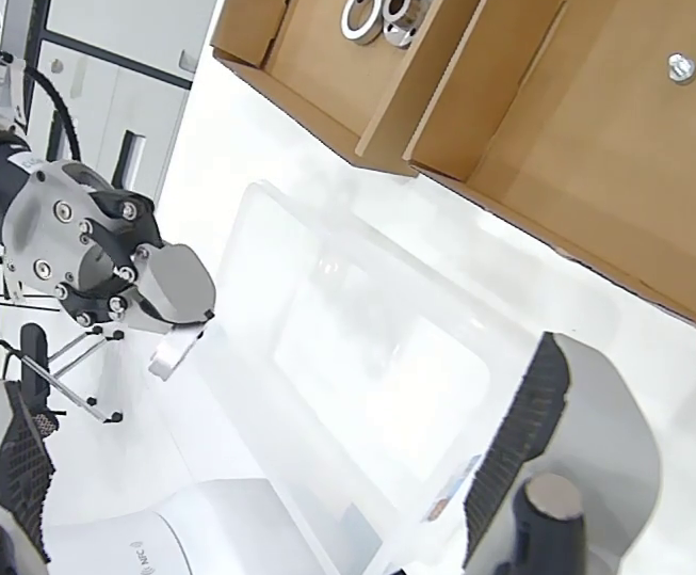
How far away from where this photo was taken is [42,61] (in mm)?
824

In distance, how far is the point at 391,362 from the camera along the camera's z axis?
447 mm

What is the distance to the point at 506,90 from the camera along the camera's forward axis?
0.386 m

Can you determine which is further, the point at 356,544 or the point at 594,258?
the point at 356,544

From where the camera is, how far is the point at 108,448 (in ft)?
10.496

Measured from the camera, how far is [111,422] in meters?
3.171

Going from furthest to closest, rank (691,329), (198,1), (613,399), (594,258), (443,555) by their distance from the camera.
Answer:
(198,1), (443,555), (594,258), (691,329), (613,399)

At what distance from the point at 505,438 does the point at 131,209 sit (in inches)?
9.57

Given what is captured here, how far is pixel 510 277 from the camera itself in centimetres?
38.1

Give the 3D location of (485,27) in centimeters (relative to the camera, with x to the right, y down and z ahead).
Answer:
(8.3, -16.2, 34.9)

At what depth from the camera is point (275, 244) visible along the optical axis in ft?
1.609

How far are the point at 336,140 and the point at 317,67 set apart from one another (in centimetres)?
16.2

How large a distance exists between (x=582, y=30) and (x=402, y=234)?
188 mm

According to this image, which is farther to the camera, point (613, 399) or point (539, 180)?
point (539, 180)

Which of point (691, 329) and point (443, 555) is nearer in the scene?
point (691, 329)

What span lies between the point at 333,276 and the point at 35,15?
69.9cm

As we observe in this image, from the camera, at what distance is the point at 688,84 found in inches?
12.42

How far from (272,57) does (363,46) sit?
0.159 m

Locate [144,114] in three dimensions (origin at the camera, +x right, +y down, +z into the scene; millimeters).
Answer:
(-395, -323, 970)

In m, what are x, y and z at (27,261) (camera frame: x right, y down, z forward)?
(-0.187, -0.015, 0.278)

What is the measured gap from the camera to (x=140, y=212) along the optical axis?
27.7cm

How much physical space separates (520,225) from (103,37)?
85.2 cm

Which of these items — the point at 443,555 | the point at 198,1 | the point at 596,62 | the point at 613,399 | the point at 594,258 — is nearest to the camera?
the point at 613,399
